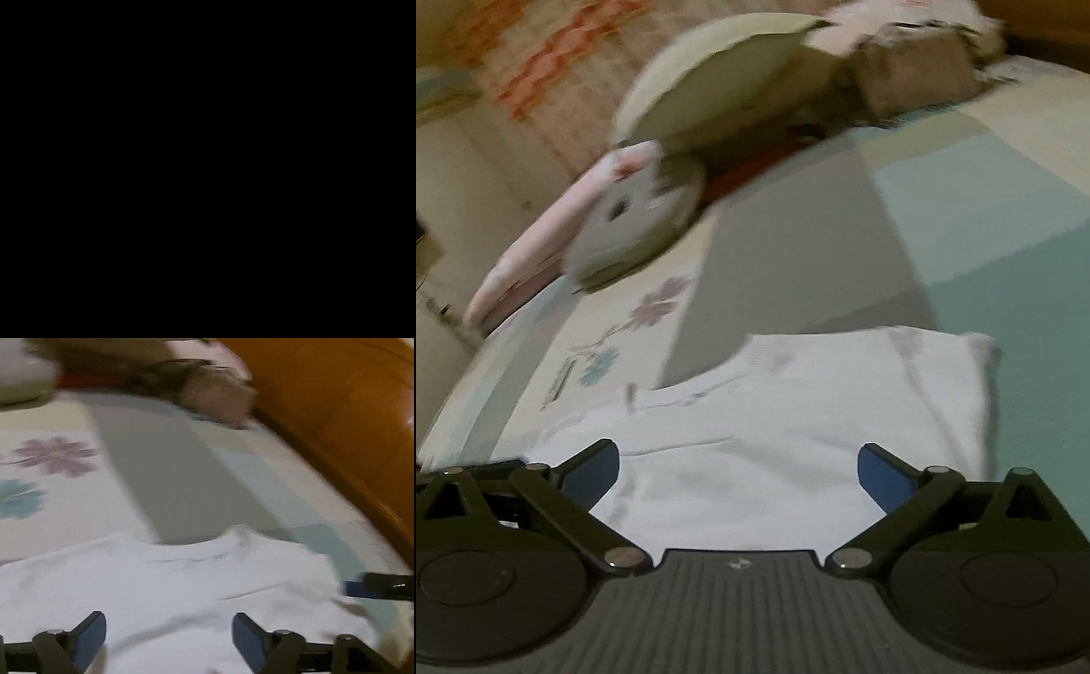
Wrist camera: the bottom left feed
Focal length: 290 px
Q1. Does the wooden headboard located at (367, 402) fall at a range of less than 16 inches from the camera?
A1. No

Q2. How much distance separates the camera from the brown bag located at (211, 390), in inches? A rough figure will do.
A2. 30 inches

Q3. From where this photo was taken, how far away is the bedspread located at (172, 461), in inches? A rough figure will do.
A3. 18 inches

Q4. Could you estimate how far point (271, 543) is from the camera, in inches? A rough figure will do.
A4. 15 inches

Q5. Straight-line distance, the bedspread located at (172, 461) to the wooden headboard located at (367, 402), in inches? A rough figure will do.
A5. 30 inches

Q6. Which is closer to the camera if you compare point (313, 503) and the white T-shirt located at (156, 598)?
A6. The white T-shirt located at (156, 598)

